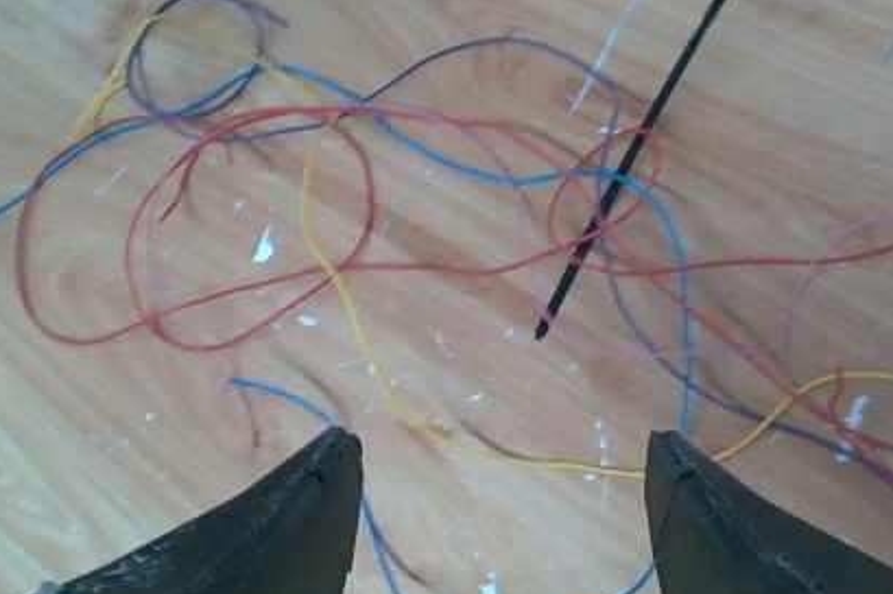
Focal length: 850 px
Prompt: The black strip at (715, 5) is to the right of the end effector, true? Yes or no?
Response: yes

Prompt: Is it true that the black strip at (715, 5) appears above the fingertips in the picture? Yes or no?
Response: yes

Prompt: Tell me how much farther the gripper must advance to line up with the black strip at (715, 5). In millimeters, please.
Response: about 272 mm

